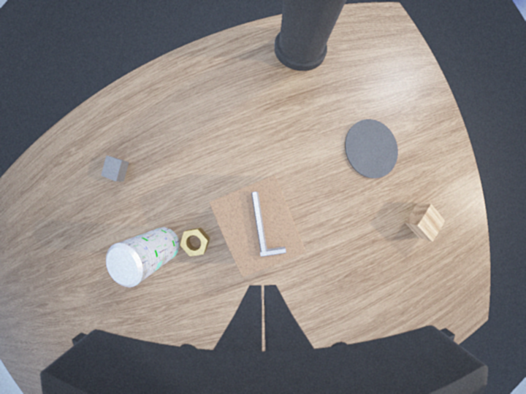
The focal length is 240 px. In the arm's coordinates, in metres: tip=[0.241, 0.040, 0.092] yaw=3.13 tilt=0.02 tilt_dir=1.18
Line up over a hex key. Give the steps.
Hex key: pixel (261, 230)
Spot straight below the gripper: (263, 232)
Error right in the image ~ -0.001 m
Error up in the image ~ 0.002 m
Image right, in the arm's axes = (cos(yaw), sin(yaw)) = (cos(3.13), sin(3.13)) = (-1.000, 0.012)
Image up, in the arm's axes = (-sin(yaw), cos(yaw)) = (-0.012, -1.000)
Move = error right * image right + error up * image up = -0.001 * (-1.000, 0.012) + 0.002 * (-0.012, -1.000) = (0.001, -0.002) m
Target = tip + move = (0.241, 0.040) + (0.001, -0.002) = (0.242, 0.038) m
Length of the move = sqrt(0.001**2 + (-0.002)**2) = 0.002 m
Lined up already (within 0.02 m)? 0.002 < 0.02, so yes
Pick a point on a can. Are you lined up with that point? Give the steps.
Can: pixel (141, 255)
Spot straight below the gripper: (263, 232)
Error right in the image ~ -0.137 m
Error up in the image ~ -0.019 m
Image right, in the arm's axes = (cos(yaw), sin(yaw)) = (cos(3.13), sin(3.13)) = (-1.000, 0.012)
Image up, in the arm's axes = (-sin(yaw), cos(yaw)) = (-0.012, -1.000)
Move = error right * image right + error up * image up = -0.137 * (-1.000, 0.012) + (-0.019) * (-0.012, -1.000) = (0.137, 0.017) m
Target = tip + move = (0.241, 0.040) + (0.137, 0.017) = (0.378, 0.057) m
Length of the move = sqrt(0.137**2 + 0.017**2) = 0.138 m
Lined up (within 0.02 m)? 0.138 >= 0.02, so no
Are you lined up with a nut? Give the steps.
Nut: pixel (188, 244)
Spot straight below the gripper: (263, 232)
Error right in the image ~ -0.116 m
Error up in the image ~ -0.030 m
Image right, in the arm's axes = (cos(yaw), sin(yaw)) = (cos(3.13), sin(3.13)) = (-1.000, 0.012)
Image up, in the arm's axes = (-sin(yaw), cos(yaw)) = (-0.012, -1.000)
Move = error right * image right + error up * image up = -0.116 * (-1.000, 0.012) + (-0.030) * (-0.012, -1.000) = (0.116, 0.029) m
Target = tip + move = (0.241, 0.040) + (0.116, 0.029) = (0.357, 0.069) m
Length of the move = sqrt(0.116**2 + 0.029**2) = 0.120 m
Lined up (within 0.02 m)? 0.120 >= 0.02, so no
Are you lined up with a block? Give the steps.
Block: pixel (115, 168)
Spot straight below the gripper: (263, 232)
Error right in the image ~ -0.241 m
Error up in the image ~ 0.092 m
Image right, in the arm's axes = (cos(yaw), sin(yaw)) = (cos(3.13), sin(3.13)) = (-1.000, 0.012)
Image up, in the arm's axes = (-sin(yaw), cos(yaw)) = (-0.012, -1.000)
Move = error right * image right + error up * image up = -0.241 * (-1.000, 0.012) + 0.092 * (-0.012, -1.000) = (0.240, -0.095) m
Target = tip + move = (0.241, 0.040) + (0.240, -0.095) = (0.481, -0.055) m
Length of the move = sqrt(0.240**2 + (-0.095)**2) = 0.258 m
Lined up (within 0.02 m)? 0.258 >= 0.02, so no
